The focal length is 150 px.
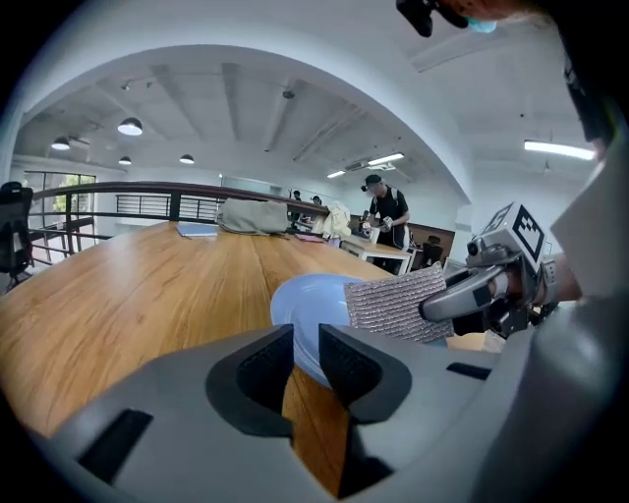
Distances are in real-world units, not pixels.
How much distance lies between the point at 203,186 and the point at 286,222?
579mm

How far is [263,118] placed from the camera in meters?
2.969

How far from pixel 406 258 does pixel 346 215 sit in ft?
3.001

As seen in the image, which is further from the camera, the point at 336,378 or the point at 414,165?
the point at 414,165

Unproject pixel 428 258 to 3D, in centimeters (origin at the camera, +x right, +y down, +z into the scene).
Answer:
(265.9, 18.1, 288.6)

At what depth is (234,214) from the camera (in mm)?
664

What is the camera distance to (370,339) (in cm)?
7.4

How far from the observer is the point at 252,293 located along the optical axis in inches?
9.31

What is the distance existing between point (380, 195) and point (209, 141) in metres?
5.628

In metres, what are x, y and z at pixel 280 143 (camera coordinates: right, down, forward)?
(-1.044, -3.578, 4.249)

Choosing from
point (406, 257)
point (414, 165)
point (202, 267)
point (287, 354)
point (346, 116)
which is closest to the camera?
point (287, 354)

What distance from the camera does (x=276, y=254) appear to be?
1.557 feet

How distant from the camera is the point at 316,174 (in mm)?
5625

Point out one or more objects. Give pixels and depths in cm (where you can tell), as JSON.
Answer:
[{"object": "plate", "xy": [305, 301], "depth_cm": 22.4}, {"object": "scrubber", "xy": [399, 303]}]

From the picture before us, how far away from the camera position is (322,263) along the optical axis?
1.590 feet

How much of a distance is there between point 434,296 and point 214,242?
579mm

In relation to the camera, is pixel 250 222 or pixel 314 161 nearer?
pixel 250 222

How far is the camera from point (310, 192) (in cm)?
573.3
